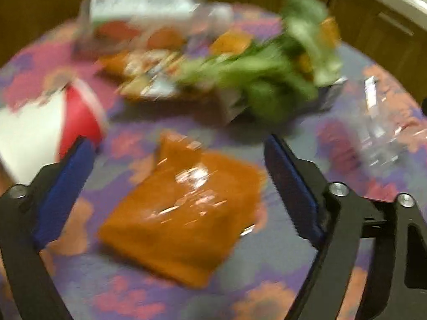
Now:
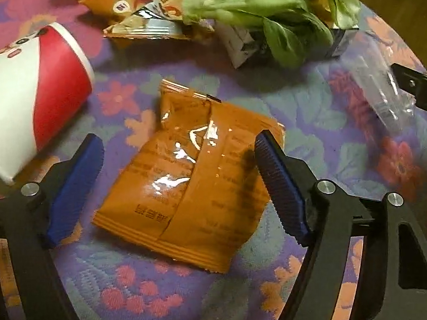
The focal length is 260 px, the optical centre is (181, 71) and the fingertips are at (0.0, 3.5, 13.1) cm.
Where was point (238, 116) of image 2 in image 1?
[225, 162]
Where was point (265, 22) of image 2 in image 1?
[250, 84]
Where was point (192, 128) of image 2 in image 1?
[184, 169]
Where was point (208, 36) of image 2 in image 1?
[204, 95]
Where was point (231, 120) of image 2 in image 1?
[218, 165]
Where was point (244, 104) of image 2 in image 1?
[232, 153]
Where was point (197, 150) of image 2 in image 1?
[187, 186]
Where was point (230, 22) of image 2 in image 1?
[223, 83]
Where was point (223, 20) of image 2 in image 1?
[217, 82]
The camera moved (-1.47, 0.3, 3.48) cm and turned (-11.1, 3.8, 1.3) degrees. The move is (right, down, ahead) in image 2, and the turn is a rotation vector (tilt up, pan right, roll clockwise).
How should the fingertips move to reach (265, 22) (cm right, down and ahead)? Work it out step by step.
Match in image 1: (250, 84)
Lens distortion: small
Without the rotation = (250, 84) rotated by (11.1, -3.8, -1.3) degrees = (232, 32)
Parallax in x = 232 - 265 = -33 px
Pixels from centre = 232 - 181 = 51 px
Depth = (focal length · move right - pixels from centre · move ahead) / parallax = (260 · (-1.47) - 51 · 3.48) / (-33) = (-382.2 - 177.48) / (-33) = -559.68 / (-33) = 17.0 cm
Right of the camera ≈ 5.8 cm
Down from the camera ≈ -3.3 cm
From the fingertips = (right, down, depth) - fingertips = (5.8, -3.3, 17.0) - (0.0, 3.5, 13.1) = (5.8, -6.8, 3.9) cm
If I closed now, would that point be between the fingertips? no
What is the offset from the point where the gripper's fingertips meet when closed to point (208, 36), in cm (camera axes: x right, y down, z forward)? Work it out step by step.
Match in image 1: (204, 95)
Lens distortion: small
Without the rotation = (204, 95) rotated by (11.1, -3.8, -1.3) degrees = (187, 44)
Parallax in x = 187 - 208 = -21 px
Pixels from centre = 187 - 181 = 6 px
Depth = (focal length · move right - pixels from centre · move ahead) / parallax = (260 · (-1.47) - 6 · 3.48) / (-21) = (-382.2 - 20.88) / (-21) = -403.08 / (-21) = 19.2 cm
Right of the camera = (x - centre x) · depth / focal length = (208 - 181) · 19.2 / 260 = 2.0 cm
Down from the camera = (y - centre y) · depth / focal length = (36 - 71) · 19.2 / 260 = -2.6 cm
From the fingertips = (right, down, depth) - fingertips = (2.0, -2.6, 19.2) - (0.0, 3.5, 13.1) = (2.0, -6.1, 6.1) cm
If I closed now, would that point be between the fingertips? no
